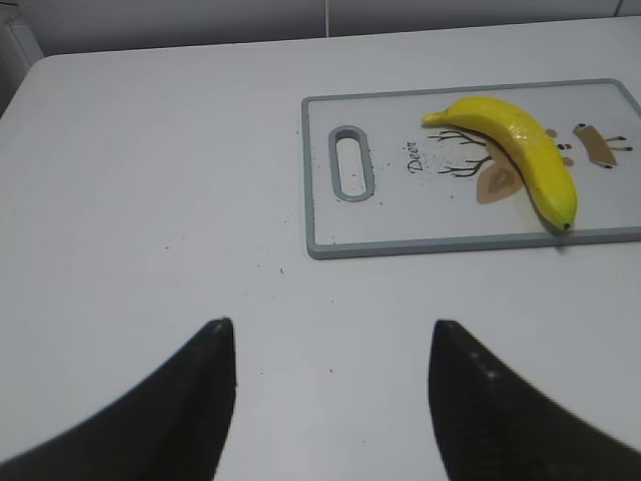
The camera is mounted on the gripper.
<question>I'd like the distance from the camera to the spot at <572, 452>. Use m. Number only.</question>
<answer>0.068</answer>
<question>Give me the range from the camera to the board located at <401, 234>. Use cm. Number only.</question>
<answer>42.5</answer>
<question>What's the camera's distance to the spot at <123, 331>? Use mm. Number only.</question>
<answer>382</answer>
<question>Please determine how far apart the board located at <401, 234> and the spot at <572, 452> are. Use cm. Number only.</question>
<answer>36.0</answer>
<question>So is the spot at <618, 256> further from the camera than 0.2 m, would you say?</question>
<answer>yep</answer>
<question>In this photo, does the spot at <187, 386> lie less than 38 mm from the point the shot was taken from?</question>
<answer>nope</answer>
